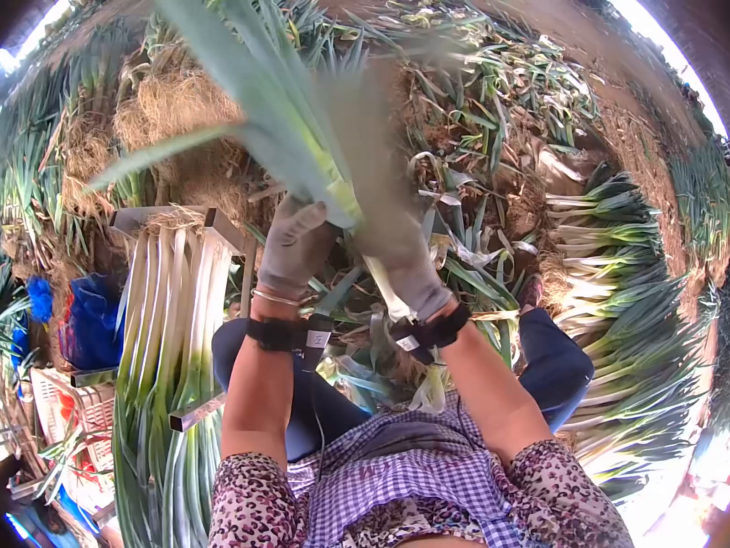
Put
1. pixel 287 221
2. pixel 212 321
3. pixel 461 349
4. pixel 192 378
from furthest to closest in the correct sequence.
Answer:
1. pixel 212 321
2. pixel 192 378
3. pixel 461 349
4. pixel 287 221

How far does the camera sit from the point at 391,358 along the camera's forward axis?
0.635 metres

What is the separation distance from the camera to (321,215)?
0.879ft

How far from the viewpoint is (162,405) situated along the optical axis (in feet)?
1.179

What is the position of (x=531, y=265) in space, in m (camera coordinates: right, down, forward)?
(0.597, -0.033, 0.880)

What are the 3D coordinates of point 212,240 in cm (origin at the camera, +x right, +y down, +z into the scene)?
(-29.6, -6.6, 48.7)

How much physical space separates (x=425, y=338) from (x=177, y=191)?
76.5cm

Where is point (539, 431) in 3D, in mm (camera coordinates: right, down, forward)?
(195, 176, 233)

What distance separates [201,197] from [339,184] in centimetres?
58.2

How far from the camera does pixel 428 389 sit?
54.2cm

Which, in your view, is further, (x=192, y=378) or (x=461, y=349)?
(x=192, y=378)

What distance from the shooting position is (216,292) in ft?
1.716

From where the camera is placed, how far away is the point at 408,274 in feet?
1.008

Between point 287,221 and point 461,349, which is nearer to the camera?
point 287,221

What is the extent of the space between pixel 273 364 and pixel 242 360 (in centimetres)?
3.6

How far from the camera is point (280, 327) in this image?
30.4 centimetres

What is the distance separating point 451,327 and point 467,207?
674mm

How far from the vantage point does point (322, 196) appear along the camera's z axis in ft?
0.935

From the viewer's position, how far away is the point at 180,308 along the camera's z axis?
469 mm

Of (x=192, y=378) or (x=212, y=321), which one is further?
(x=212, y=321)

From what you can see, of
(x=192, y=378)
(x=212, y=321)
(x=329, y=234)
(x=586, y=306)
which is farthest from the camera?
(x=586, y=306)

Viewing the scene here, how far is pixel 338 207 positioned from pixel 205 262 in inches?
12.87

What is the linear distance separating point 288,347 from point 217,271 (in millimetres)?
314
